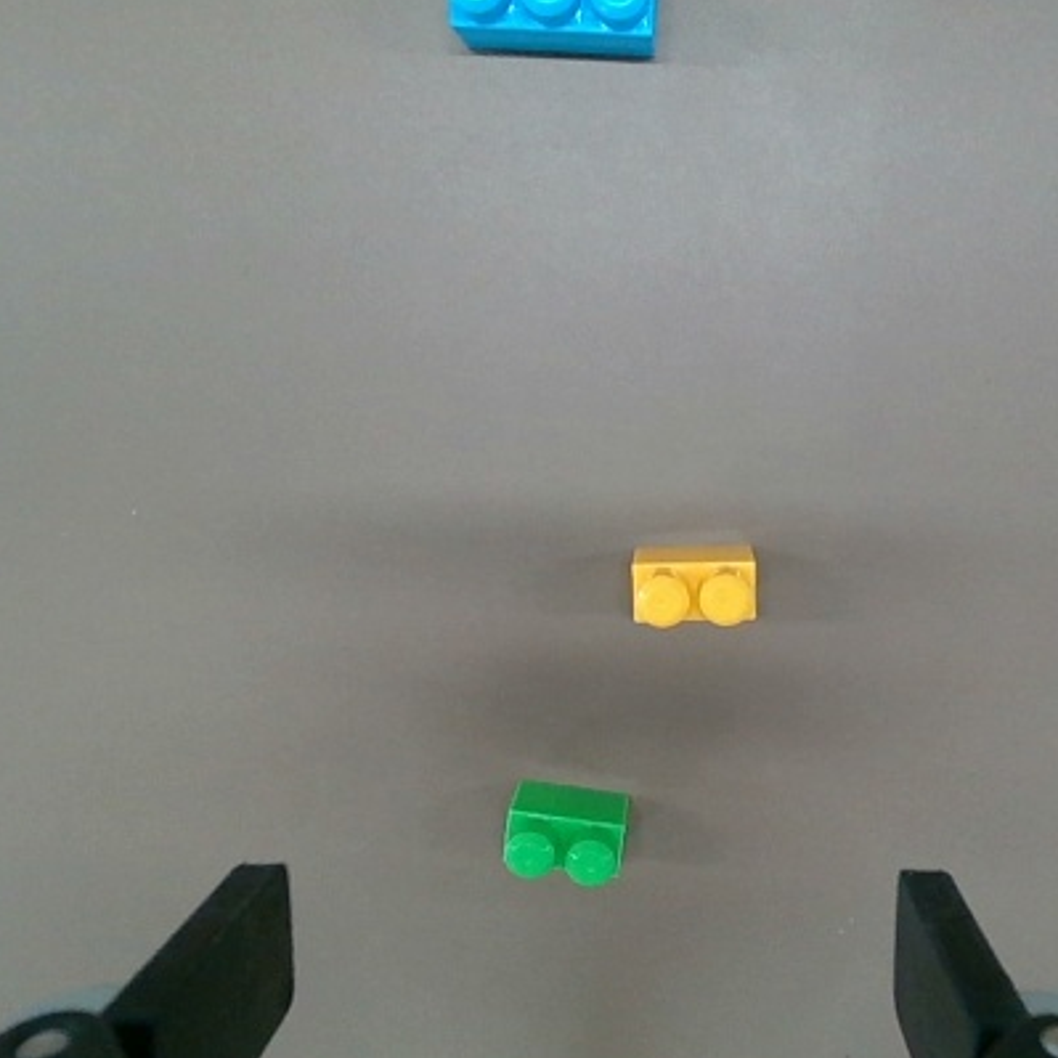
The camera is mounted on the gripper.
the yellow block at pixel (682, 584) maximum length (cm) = 6.1
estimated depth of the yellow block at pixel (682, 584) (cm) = 51.5
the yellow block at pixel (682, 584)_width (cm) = 3.7
